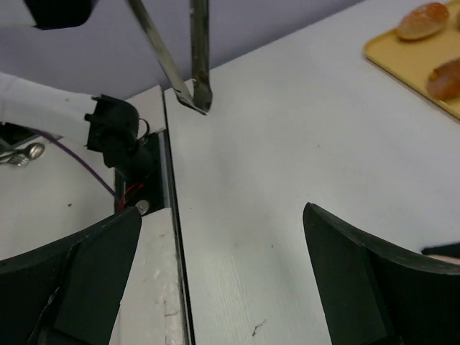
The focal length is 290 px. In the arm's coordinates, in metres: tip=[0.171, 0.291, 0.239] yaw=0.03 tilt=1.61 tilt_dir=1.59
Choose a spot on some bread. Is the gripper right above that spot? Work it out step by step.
Bread: at (443, 85)
Going straight down, the gripper lands at: (288, 322)
Error right in the picture ≈ 0.265 m
Error up in the picture ≈ 0.272 m
Picture right, in the arm's axes = (cos(yaw), sin(yaw)) = (cos(0.03), sin(0.03)) = (1.000, 0.030)
Picture up, in the arm's axes = (-sin(yaw), cos(yaw)) = (-0.030, 1.000)
Move = error right × picture right + error up × picture up = 0.265 × (1.000, 0.030) + 0.272 × (-0.030, 1.000) = (0.257, 0.280) m
Target = tip + move = (0.171, 0.291) + (0.257, 0.280) = (0.428, 0.571) m
Distance to move = √(0.257² + 0.280²) = 0.380 m
Lined up (within 0.02 m)? 0.380 ≥ 0.02, so no
